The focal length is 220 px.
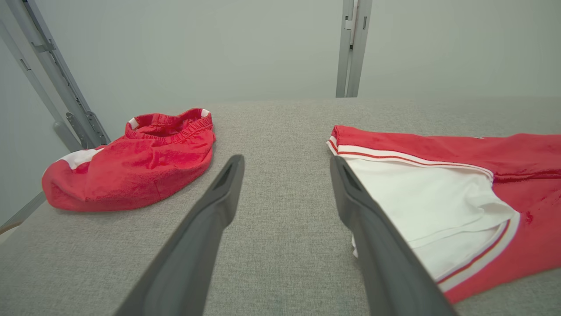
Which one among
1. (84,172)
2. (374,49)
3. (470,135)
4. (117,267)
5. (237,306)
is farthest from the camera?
(374,49)

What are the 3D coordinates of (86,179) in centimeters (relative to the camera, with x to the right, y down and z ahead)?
(-20.8, 3.2, 22.4)

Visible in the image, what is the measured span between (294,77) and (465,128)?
537 millimetres

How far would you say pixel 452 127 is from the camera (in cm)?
32.7

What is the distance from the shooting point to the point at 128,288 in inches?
7.03

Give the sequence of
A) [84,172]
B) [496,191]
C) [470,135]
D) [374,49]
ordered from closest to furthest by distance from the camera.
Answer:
[496,191] → [84,172] → [470,135] → [374,49]

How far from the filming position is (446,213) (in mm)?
198

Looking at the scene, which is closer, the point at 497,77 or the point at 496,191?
the point at 496,191

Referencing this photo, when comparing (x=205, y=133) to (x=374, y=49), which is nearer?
(x=205, y=133)

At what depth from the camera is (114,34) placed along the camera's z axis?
0.684 m

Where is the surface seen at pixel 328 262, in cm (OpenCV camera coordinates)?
(4.2, 9.7, 18.5)

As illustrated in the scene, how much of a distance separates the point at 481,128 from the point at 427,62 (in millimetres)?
493

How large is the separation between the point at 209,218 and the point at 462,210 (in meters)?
0.236

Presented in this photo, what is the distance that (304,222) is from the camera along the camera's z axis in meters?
0.214

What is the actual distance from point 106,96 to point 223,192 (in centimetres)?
100.8

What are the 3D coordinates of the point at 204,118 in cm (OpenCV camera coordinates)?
(-11.9, -5.1, 34.1)

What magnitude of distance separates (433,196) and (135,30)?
2.933ft

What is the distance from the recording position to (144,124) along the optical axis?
0.340 meters

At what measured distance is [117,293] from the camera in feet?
0.577

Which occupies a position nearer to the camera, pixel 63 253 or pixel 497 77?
pixel 63 253

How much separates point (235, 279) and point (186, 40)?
2.448 feet

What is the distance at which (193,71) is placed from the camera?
75.1cm

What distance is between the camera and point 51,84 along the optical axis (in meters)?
0.736
